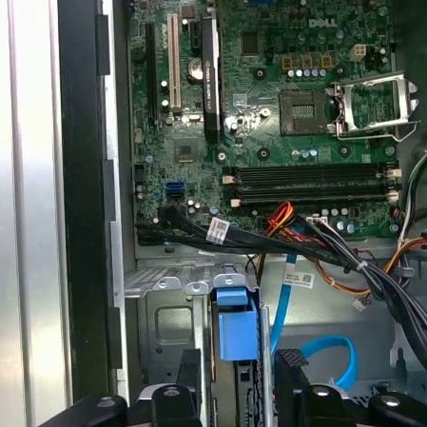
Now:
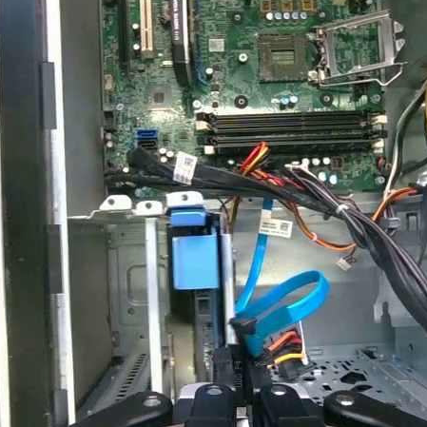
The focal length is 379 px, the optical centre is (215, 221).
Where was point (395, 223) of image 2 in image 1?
[409, 273]
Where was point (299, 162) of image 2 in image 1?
[319, 213]
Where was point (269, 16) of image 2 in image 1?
[290, 73]
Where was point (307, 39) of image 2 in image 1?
[326, 94]
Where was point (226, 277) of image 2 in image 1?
[265, 346]
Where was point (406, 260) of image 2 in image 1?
[422, 315]
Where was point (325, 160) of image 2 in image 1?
[343, 210]
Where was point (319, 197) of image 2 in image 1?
[339, 253]
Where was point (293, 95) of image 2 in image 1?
[312, 148]
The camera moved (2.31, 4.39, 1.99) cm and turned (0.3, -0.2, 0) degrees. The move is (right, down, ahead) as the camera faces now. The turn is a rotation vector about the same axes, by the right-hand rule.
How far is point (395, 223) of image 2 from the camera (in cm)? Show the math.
In image 1: (409, 273)
Lens distortion: small
Without the rotation = (409, 273) rotated by (-0.3, 0.2, 0) degrees = (411, 275)
Disparity in y = 275 - 223 = 52 px
Pixels from centre = 275 - 221 = 54 px
Depth = (focal length * move down - pixels from centre * move ahead) / disparity = (379 * 4.39 - 54 * 1.99) / 52 = (1663.81 - 107.46) / 52 = 1556.35 / 52 = 29.9 cm
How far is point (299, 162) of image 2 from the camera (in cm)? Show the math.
In image 1: (319, 213)
Lens distortion: small
Without the rotation = (319, 213) rotated by (-0.3, 0.2, 0) degrees = (320, 215)
Disparity in y = 215 - 162 = 53 px
Pixels from centre = 215 - 221 = -6 px
Depth = (focal length * move down - pixels from centre * move ahead) / disparity = (379 * 4.39 - (-6) * 1.99) / 53 = (1663.81 - (-11.94)) / 53 = 1675.75 / 53 = 31.6 cm
